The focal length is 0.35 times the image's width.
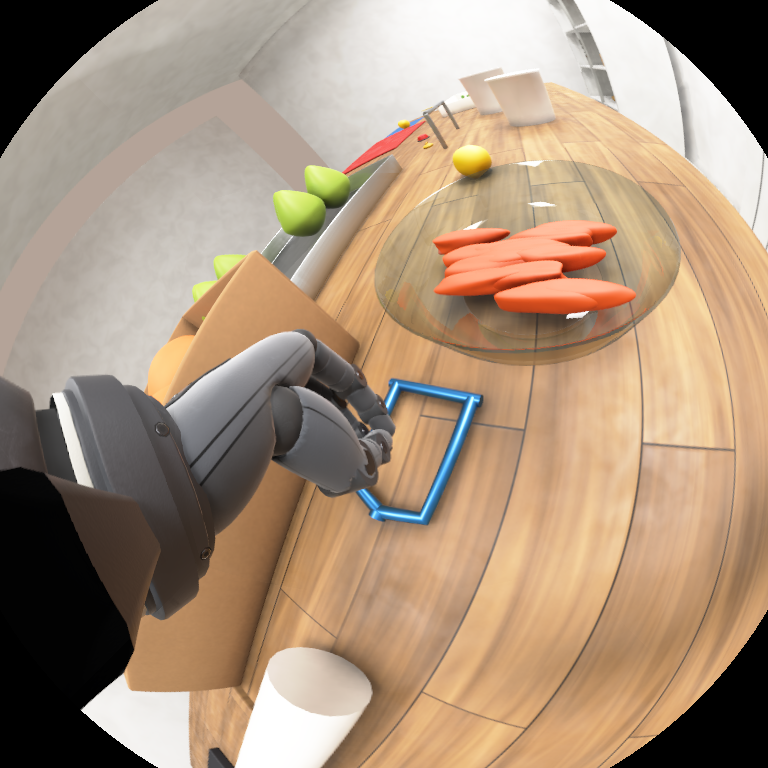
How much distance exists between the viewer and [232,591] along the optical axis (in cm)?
24.7

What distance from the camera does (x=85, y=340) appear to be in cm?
258.7

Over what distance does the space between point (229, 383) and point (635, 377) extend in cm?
31.0

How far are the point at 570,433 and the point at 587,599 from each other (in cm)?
15.4

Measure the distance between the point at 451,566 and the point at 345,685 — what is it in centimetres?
18.0

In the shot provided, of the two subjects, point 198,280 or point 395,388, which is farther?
point 198,280

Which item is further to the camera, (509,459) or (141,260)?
(141,260)

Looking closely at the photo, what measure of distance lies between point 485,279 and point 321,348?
0.729 ft

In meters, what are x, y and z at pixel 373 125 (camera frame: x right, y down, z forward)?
(-0.198, -4.866, 3.385)

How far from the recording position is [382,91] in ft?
8.678

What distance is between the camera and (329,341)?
1.216ft

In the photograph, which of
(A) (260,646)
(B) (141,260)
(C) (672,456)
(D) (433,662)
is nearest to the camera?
(C) (672,456)

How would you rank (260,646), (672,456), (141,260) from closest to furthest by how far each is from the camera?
(672,456)
(260,646)
(141,260)

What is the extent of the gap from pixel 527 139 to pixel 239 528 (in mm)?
1148

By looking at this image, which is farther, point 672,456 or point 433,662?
point 433,662

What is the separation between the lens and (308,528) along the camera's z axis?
12.34 inches

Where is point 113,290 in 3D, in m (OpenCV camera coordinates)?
(-4.984, -1.723, 2.916)

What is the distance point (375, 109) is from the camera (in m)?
3.037

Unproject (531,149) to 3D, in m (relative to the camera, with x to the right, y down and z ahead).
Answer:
(0.405, -0.645, 0.456)

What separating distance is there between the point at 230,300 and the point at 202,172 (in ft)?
22.984

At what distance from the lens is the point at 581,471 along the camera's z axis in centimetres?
18.2

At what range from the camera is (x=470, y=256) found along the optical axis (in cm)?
30.5

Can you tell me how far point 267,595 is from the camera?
0.954 ft
